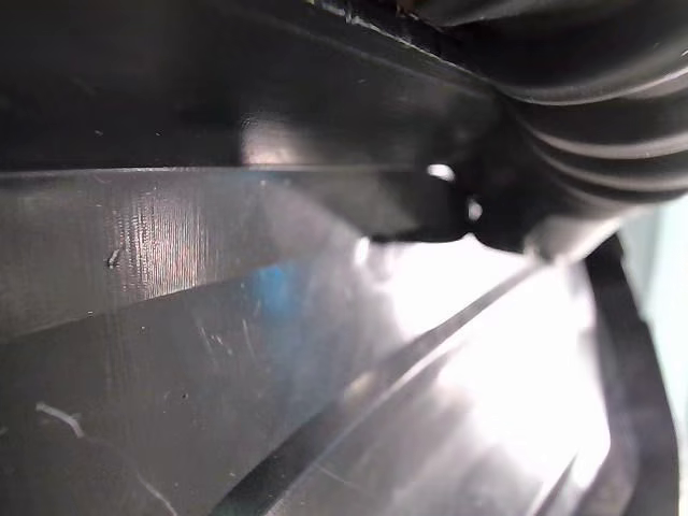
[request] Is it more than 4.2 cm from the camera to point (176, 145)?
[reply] yes
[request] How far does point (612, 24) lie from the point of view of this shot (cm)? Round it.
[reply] Maybe 4 cm.
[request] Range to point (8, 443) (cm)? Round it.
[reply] Roughly 4 cm.
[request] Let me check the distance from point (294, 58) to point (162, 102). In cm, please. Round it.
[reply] approx 2 cm
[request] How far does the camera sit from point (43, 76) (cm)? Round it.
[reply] I'd say 4 cm.
